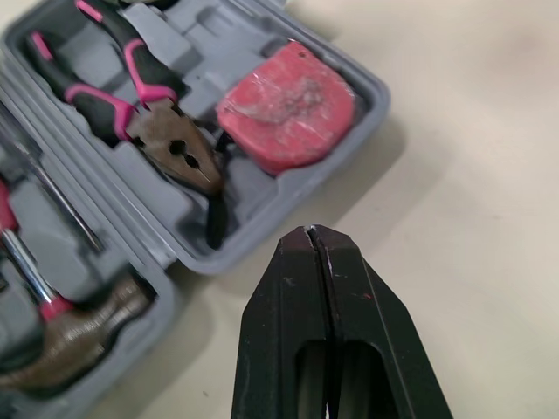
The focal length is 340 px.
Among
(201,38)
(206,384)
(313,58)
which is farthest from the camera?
(201,38)

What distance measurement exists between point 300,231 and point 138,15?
0.619 feet

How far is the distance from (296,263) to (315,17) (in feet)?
0.568

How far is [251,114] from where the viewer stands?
0.524ft

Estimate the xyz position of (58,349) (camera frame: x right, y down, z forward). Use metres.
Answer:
(-0.091, 0.055, 0.142)

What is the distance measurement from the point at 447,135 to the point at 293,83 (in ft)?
0.254

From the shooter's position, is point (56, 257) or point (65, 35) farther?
point (65, 35)

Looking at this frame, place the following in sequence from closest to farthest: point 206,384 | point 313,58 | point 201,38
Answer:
1. point 206,384
2. point 313,58
3. point 201,38

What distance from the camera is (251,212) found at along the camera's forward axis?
6.09 inches

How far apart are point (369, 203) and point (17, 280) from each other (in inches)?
6.53

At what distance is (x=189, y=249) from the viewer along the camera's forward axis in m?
0.151

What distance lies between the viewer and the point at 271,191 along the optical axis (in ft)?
0.513

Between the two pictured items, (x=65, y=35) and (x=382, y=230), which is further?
(x=65, y=35)

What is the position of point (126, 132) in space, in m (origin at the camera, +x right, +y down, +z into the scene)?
(-0.076, -0.043, 0.170)

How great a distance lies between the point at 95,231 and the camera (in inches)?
6.31

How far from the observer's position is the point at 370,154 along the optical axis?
162 millimetres

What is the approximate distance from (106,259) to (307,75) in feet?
0.415

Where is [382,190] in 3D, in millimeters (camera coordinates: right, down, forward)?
(47, -12, 156)

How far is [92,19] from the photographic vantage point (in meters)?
0.202

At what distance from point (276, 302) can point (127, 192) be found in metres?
0.125

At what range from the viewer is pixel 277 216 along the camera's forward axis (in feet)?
0.493

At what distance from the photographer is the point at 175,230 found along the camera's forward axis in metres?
0.154
